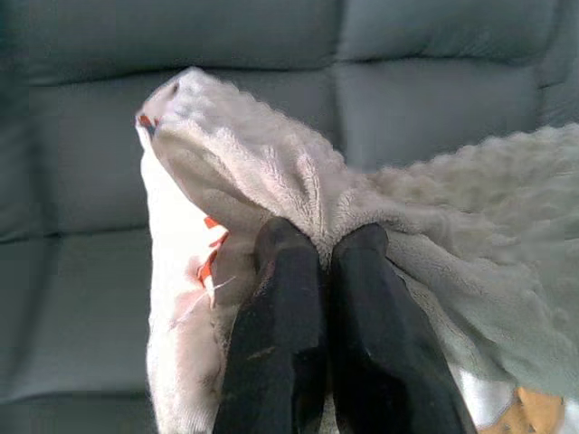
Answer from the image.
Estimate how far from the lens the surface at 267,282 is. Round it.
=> Maybe 0.07 m.
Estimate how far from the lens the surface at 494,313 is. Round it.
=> Maybe 0.09 m.
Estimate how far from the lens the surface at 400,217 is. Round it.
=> Maybe 0.10 m.
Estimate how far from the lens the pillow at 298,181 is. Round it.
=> Maybe 0.10 m.
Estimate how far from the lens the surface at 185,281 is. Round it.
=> Maybe 0.10 m.
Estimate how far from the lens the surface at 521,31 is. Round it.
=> Maybe 0.84 m.
